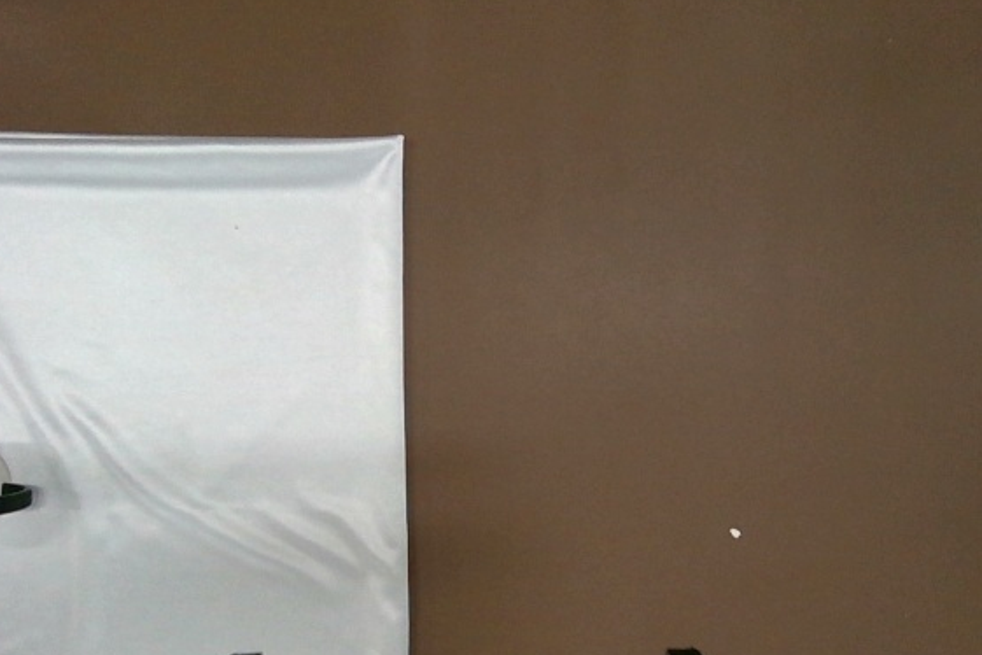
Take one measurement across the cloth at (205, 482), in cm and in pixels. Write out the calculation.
Physical size: about 35.0 cm
Edges: (21, 482), (403, 482)
Size in pixels = 403 - 21 = 382 px
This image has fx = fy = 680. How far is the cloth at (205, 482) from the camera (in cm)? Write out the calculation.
Depth = focal length * physical size / size in pixels = 680 * 35.0 / 382 = 62.3 cm
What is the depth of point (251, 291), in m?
0.60
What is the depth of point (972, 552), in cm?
61.8
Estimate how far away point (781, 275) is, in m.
0.60
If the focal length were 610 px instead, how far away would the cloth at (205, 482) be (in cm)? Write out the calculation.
Depth = focal length * physical size / size in pixels = 610 * 35.0 / 382 = 55.9 cm
